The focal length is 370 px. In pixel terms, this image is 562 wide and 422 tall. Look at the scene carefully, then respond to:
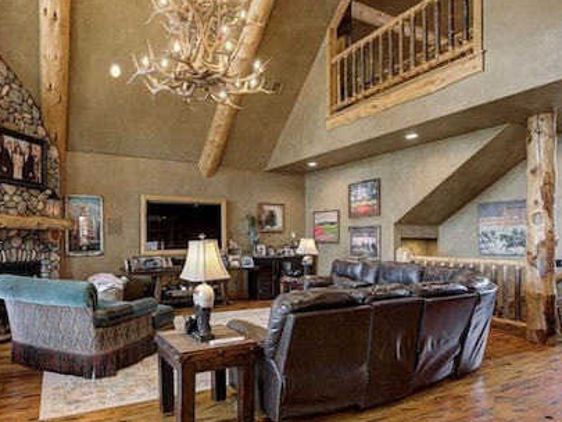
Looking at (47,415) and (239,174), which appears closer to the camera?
(47,415)

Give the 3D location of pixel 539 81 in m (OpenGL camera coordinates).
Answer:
(2.45, 1.23, -4.13)

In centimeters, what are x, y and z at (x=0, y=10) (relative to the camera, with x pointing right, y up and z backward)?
(-334, 238, -410)

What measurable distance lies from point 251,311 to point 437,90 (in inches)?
162

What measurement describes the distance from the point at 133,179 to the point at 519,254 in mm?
6480

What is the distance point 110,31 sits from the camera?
4589mm

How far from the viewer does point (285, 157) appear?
7442 millimetres

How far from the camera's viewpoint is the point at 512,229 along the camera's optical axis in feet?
21.2

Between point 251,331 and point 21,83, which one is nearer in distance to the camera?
point 251,331

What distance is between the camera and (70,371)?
9.93 ft

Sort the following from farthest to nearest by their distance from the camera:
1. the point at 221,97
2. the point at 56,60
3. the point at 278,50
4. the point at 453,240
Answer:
the point at 453,240, the point at 278,50, the point at 56,60, the point at 221,97

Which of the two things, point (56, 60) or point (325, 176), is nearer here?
point (56, 60)

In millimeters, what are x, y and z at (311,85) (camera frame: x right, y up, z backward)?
(468, 2202, -6894)

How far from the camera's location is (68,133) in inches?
221

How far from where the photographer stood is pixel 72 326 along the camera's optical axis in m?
2.99

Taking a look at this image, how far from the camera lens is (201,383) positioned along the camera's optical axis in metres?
3.10

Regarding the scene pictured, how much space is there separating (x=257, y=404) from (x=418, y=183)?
4.97 metres

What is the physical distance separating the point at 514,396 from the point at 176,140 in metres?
5.79

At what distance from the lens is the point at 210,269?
2258mm

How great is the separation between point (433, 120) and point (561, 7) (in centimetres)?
148

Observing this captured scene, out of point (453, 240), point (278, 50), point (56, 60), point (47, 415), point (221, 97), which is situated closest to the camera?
point (47, 415)

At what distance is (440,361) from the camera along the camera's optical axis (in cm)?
322

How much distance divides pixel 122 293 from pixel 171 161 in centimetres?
272
